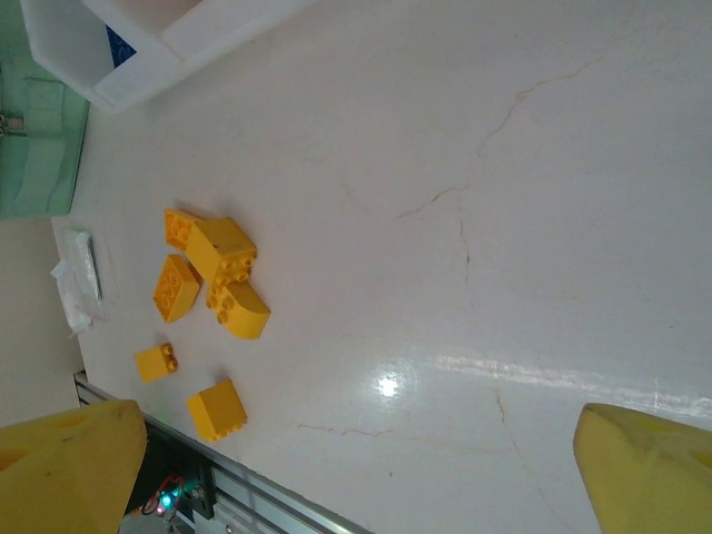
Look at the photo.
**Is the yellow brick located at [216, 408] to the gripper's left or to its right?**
left

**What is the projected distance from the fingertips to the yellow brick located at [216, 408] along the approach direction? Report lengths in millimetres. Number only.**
205

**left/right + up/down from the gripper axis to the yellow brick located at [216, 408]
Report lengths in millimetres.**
120 left; 200 down

